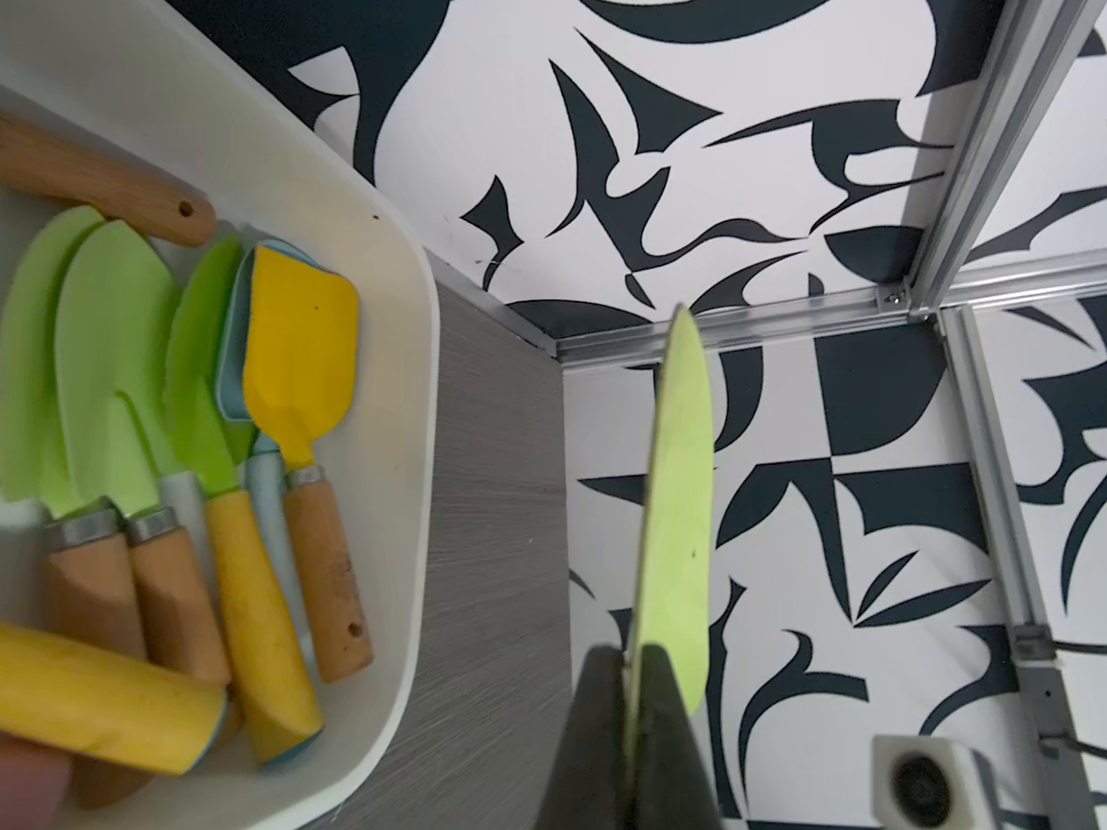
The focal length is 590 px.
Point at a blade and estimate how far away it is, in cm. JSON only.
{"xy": [117, 290], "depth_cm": 21.4}
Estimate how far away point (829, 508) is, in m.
0.644
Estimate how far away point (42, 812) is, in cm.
16.8
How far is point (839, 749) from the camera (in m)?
0.587
